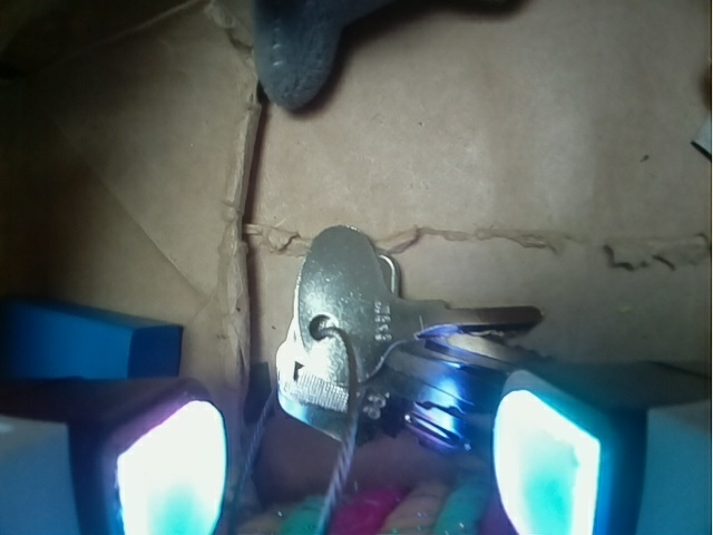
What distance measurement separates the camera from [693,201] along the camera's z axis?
64 mm

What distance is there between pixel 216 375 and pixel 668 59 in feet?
0.390

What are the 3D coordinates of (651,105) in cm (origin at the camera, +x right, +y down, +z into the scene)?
(6.2, -3.3, 6.6)

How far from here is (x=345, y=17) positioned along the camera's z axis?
73 millimetres

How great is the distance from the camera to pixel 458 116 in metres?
0.077

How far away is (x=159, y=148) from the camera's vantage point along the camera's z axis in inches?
3.73

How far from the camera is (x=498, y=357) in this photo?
0.243 feet

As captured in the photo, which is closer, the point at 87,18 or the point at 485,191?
the point at 485,191

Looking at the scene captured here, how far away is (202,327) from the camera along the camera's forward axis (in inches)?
3.55

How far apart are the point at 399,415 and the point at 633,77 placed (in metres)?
0.084

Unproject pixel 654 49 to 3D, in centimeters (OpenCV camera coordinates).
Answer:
(6.3, -4.5, 6.5)

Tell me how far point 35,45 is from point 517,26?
13.6 cm

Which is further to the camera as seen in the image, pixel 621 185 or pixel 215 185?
pixel 215 185

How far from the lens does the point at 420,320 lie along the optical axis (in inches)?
2.99

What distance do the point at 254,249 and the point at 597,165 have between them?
0.076 metres

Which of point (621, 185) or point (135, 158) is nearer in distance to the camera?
point (621, 185)

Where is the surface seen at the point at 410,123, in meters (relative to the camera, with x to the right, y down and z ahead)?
(0.016, -0.033, 0.080)

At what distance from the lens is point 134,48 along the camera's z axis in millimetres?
95

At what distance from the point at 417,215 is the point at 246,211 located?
0.133ft

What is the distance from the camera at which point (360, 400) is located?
7.7 centimetres
